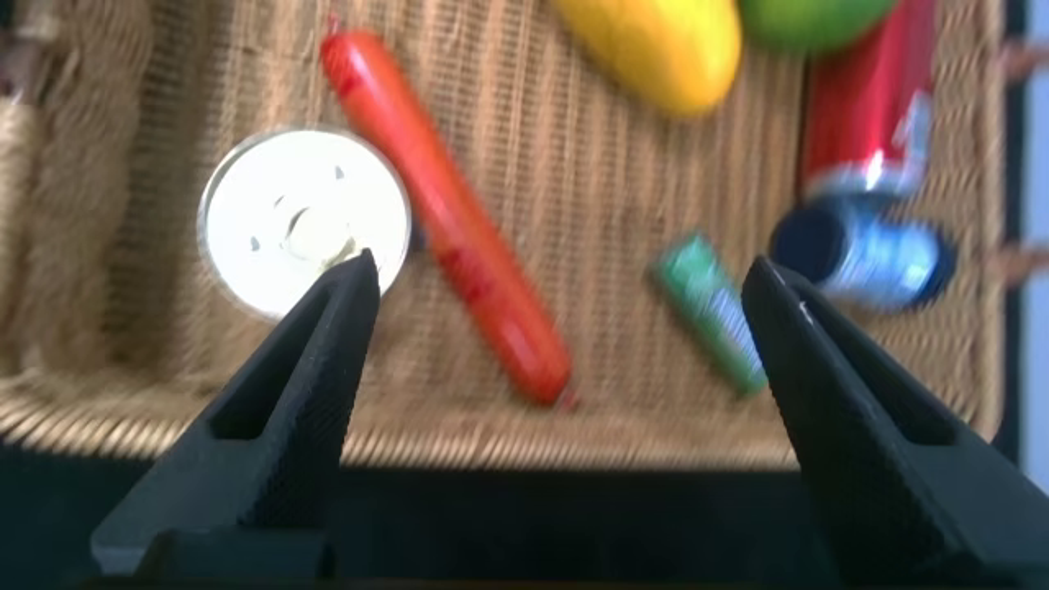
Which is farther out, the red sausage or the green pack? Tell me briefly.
Farther: the green pack
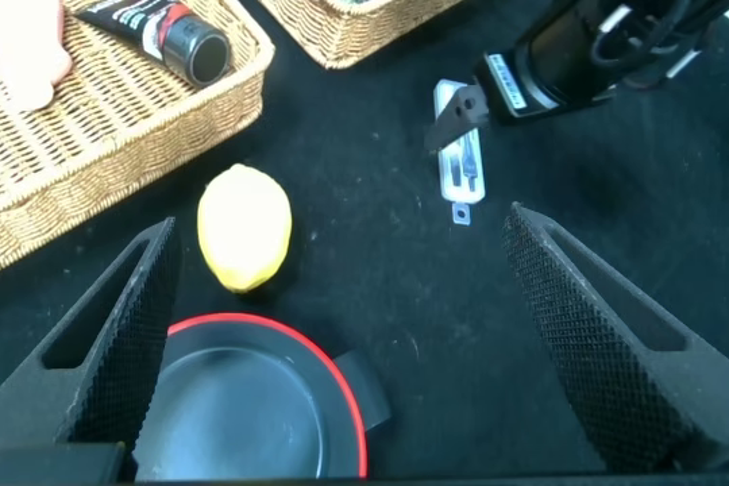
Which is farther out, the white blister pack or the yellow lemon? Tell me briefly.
Farther: the white blister pack
